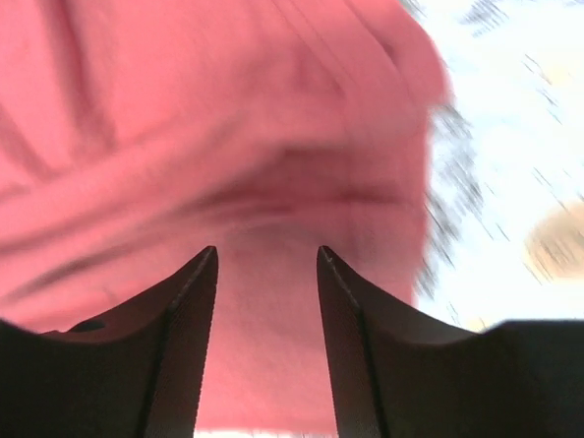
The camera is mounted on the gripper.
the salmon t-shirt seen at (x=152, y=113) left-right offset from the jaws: 1.9 inches to the left
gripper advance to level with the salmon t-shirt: 2.2 inches
